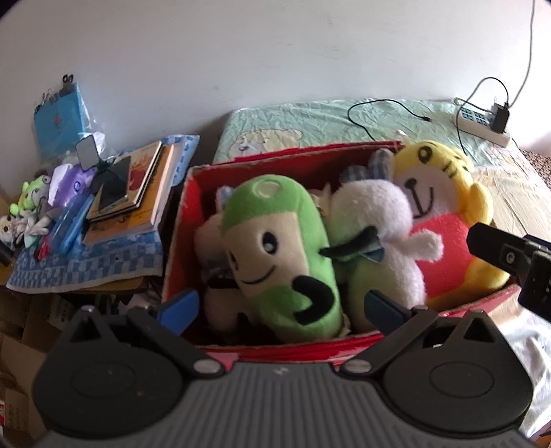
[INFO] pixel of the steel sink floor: no steel sink floor visible
[INFO] the desk located at 130,285 depth estimate: 34.4 centimeters
[INFO] pixel of the green plush: 282,248
[INFO] closer: the spot at 246,108 or the red box located at 178,248: the red box located at 178,248
